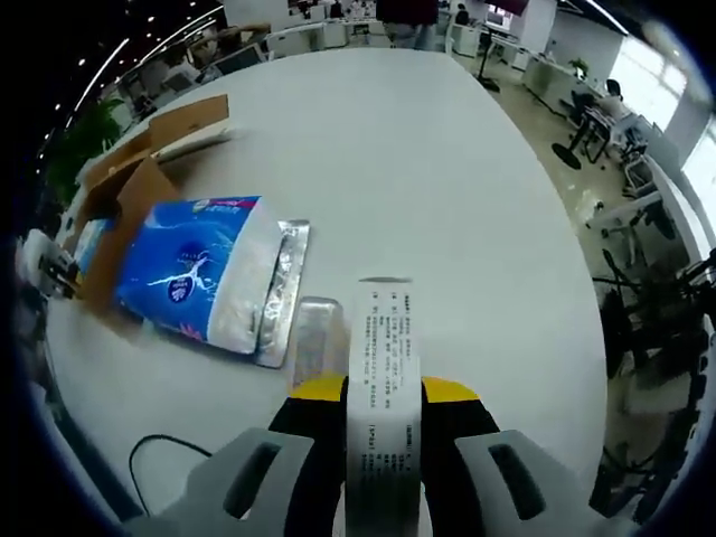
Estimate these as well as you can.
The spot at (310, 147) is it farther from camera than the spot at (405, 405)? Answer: yes
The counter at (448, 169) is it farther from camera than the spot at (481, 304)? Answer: yes
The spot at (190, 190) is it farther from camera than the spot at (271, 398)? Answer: yes
